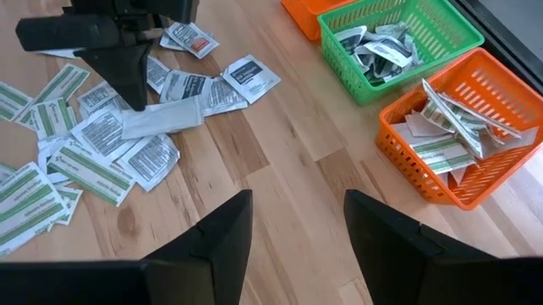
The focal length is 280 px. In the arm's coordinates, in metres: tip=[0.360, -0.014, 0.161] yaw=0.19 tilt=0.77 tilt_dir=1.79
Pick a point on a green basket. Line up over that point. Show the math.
Green basket: at (445, 35)
Where the gripper would land: (291, 241)
Offset right in the image ≈ 0.187 m
Offset up in the image ≈ 0.231 m
Image right, in the arm's axes = (cos(yaw), sin(yaw)) = (cos(0.19), sin(0.19)) = (0.982, 0.189)
Image up, in the arm's axes = (-sin(yaw), cos(yaw)) = (-0.189, 0.982)
Move = offset right × image right + offset up × image up = 0.187 × (0.982, 0.189) + 0.231 × (-0.189, 0.982) = (0.140, 0.262) m
Target = tip + move = (0.360, -0.014) + (0.140, 0.262) = (0.500, 0.248) m
Length of the move = √(0.140² + 0.262²) = 0.297 m
Lined up before moving (within 0.02 m)? 0.297 ≥ 0.02, so no
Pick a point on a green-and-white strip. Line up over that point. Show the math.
Green-and-white strip: at (80, 164)
Where the gripper would land: (291, 241)
Offset right in the image ≈ -0.220 m
Offset up in the image ≈ 0.073 m
Image right, in the arm's axes = (cos(yaw), sin(yaw)) = (cos(0.19), sin(0.19)) = (0.982, 0.189)
Image up, in the arm's axes = (-sin(yaw), cos(yaw)) = (-0.189, 0.982)
Move = offset right × image right + offset up × image up = -0.220 × (0.982, 0.189) + 0.073 × (-0.189, 0.982) = (-0.230, 0.030) m
Target = tip + move = (0.360, -0.014) + (-0.230, 0.030) = (0.130, 0.016) m
Length of the move = √((-0.230)² + 0.030²) = 0.232 m
Lined up before moving (within 0.02 m)? 0.232 ≥ 0.02, so no
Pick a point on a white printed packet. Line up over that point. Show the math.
White printed packet: at (249, 76)
Where the gripper would land: (291, 241)
Offset right in the image ≈ -0.047 m
Offset up in the image ≈ 0.188 m
Image right, in the arm's axes = (cos(yaw), sin(yaw)) = (cos(0.19), sin(0.19)) = (0.982, 0.189)
Image up, in the arm's axes = (-sin(yaw), cos(yaw)) = (-0.189, 0.982)
Move = offset right × image right + offset up × image up = -0.047 × (0.982, 0.189) + 0.188 × (-0.189, 0.982) = (-0.082, 0.176) m
Target = tip + move = (0.360, -0.014) + (-0.082, 0.176) = (0.278, 0.162) m
Length of the move = √((-0.082)² + 0.176²) = 0.194 m
Lined up before moving (within 0.02 m)? 0.194 ≥ 0.02, so no
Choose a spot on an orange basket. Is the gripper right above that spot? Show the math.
Orange basket: at (479, 83)
Where the gripper would land: (291, 241)
Offset right in the image ≈ 0.211 m
Offset up in the image ≈ 0.164 m
Image right, in the arm's axes = (cos(yaw), sin(yaw)) = (cos(0.19), sin(0.19)) = (0.982, 0.189)
Image up, in the arm's axes = (-sin(yaw), cos(yaw)) = (-0.189, 0.982)
Move = offset right × image right + offset up × image up = 0.211 × (0.982, 0.189) + 0.164 × (-0.189, 0.982) = (0.176, 0.201) m
Target = tip + move = (0.360, -0.014) + (0.176, 0.201) = (0.536, 0.187) m
Length of the move = √(0.176² + 0.201²) = 0.267 m
Lined up (within 0.02 m)? 0.267 ≥ 0.02, so no
